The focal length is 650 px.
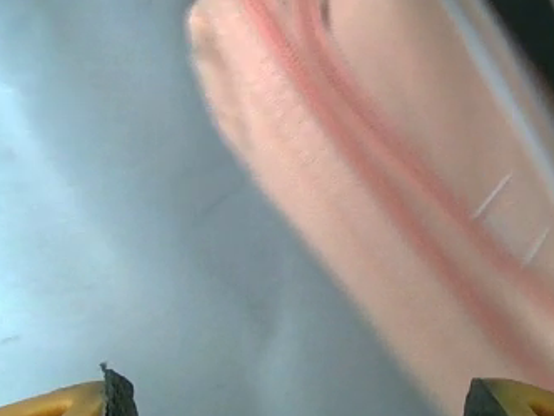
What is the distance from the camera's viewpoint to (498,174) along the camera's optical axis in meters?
0.17

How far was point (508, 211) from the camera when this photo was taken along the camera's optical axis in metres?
0.17

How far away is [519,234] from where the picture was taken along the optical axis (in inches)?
6.80

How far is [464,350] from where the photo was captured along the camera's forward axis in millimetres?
171

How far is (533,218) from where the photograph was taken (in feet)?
0.56

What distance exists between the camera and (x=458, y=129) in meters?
0.17

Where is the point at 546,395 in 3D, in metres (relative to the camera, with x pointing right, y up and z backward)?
(0.035, -0.024, -0.084)

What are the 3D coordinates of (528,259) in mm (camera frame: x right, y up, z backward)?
(67, -14, -173)

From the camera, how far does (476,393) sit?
88mm

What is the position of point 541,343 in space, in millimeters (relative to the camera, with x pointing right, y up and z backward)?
(70, -36, -172)

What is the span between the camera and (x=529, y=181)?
172 millimetres

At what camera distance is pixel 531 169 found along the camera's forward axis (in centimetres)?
17.1
